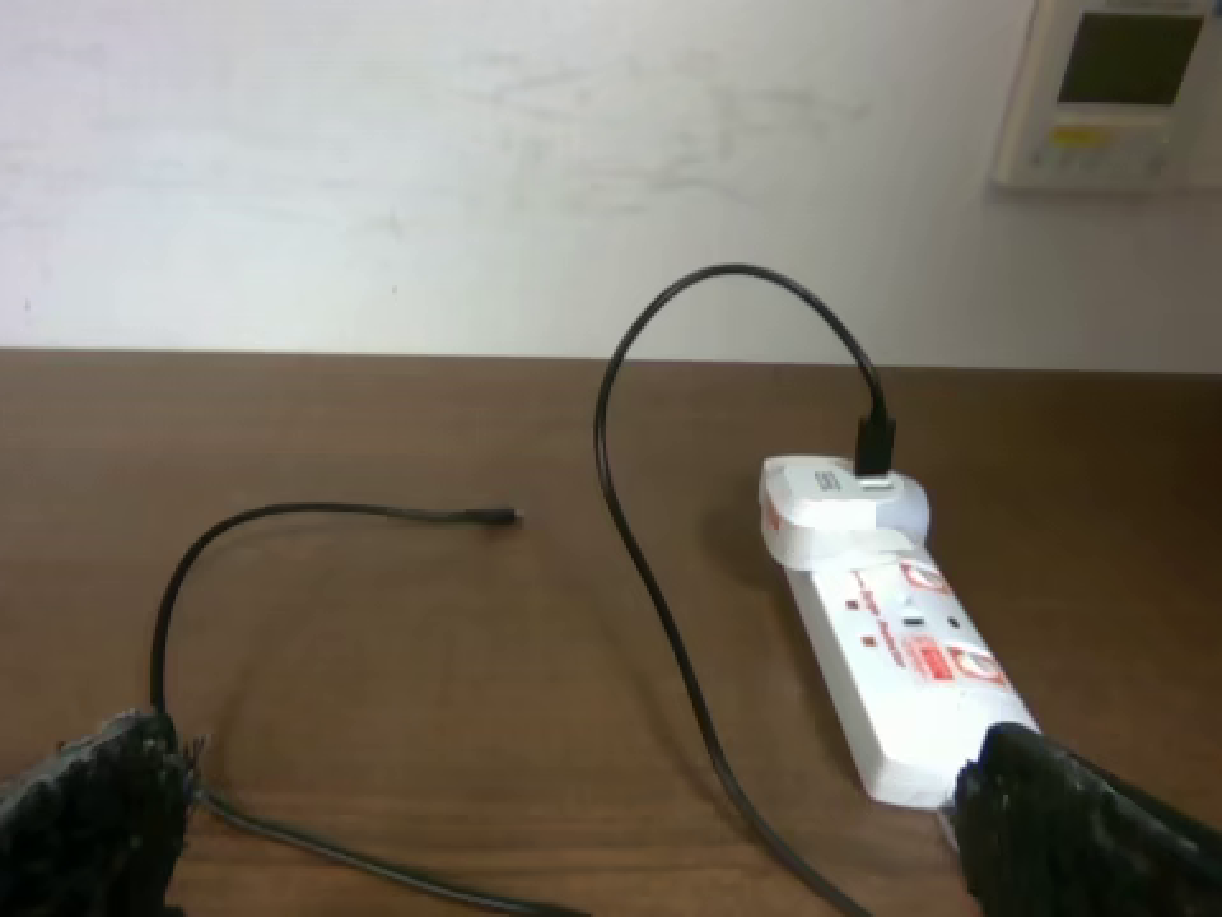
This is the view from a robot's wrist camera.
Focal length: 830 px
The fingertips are 173 millimeters off the table.
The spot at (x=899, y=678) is 26 millimeters above the table.
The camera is 250 millimeters above the table.
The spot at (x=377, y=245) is 85 millimeters above the table.
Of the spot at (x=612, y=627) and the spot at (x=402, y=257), the spot at (x=612, y=627) is lower.
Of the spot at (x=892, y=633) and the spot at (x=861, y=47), the spot at (x=892, y=633) is lower.
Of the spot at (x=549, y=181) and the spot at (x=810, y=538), the spot at (x=810, y=538) is lower.
